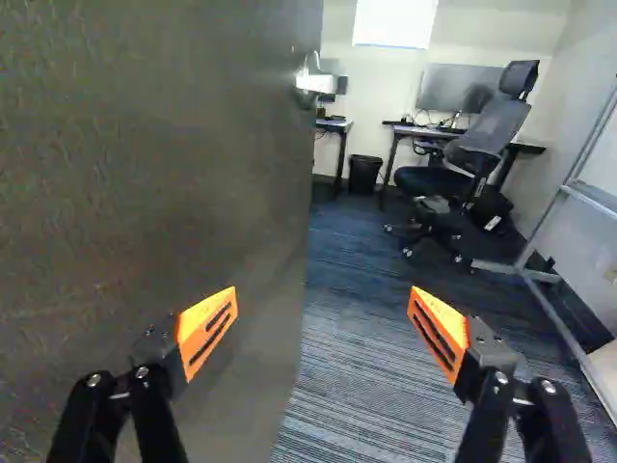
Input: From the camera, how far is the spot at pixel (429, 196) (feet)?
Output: 5.0
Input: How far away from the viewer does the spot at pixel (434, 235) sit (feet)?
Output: 6.4
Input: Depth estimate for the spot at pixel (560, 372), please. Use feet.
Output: 3.3
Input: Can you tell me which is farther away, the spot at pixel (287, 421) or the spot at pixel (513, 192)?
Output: spot at pixel (513, 192)
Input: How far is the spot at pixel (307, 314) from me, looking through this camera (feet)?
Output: 3.9
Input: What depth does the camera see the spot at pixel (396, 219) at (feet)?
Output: 7.4
